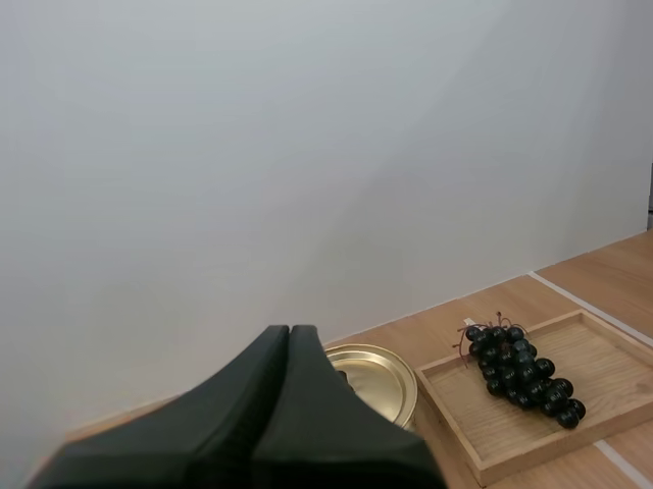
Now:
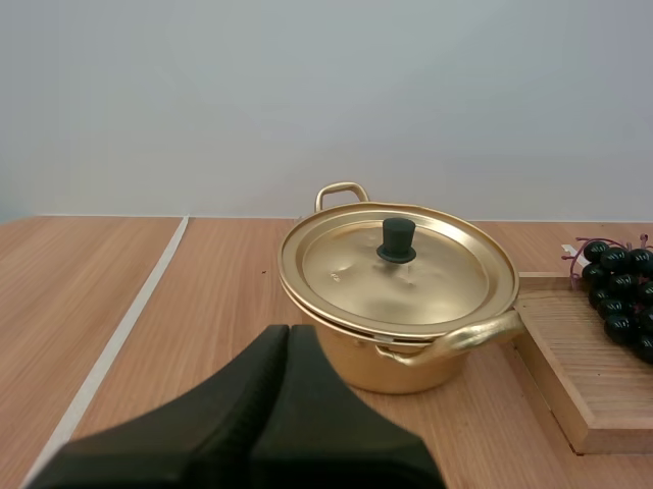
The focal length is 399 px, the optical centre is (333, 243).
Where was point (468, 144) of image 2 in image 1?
[375, 272]
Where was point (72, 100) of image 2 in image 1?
[86, 338]
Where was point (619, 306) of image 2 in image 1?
[493, 371]
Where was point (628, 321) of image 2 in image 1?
[498, 382]
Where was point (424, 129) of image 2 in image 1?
[341, 274]
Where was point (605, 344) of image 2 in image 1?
[492, 400]
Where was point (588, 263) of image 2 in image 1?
[471, 342]
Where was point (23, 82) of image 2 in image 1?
[49, 338]
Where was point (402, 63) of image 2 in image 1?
[310, 241]
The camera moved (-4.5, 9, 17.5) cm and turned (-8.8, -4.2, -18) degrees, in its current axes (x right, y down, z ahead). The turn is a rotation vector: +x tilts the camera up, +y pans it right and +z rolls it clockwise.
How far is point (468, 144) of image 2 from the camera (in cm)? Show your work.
Same point in image 1: (375, 272)
Lens distortion: small
Corrected for the turn = (375, 272) rotated by (8.8, 4.2, 18) degrees = (403, 228)
Shift in y = 228 - 144 = 84 px
Pixels from centre = 228 - 243 = -15 px
Depth = (focal length · move down - pixels from centre · move ahead) / shift = (399 · 9 - (-15) · 17.5) / 84 = (3591 - (-262.5)) / 84 = 3853.5 / 84 = 45.9 cm
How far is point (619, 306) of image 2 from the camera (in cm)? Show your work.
Same point in image 1: (493, 371)
Lens distortion: small
Corrected for the turn = (493, 371) rotated by (8.8, 4.2, 18) degrees = (482, 356)
Shift in x = 482 - 619 = -137 px
Pixels from centre = 482 - 333 = 149 px
Depth = (focal length · move right - pixels from centre · move ahead) / shift = (399 · (-4.5) - 149 · 17.5) / (-137) = (-1795.5 - 2607.5) / (-137) = -4403 / (-137) = 32.1 cm
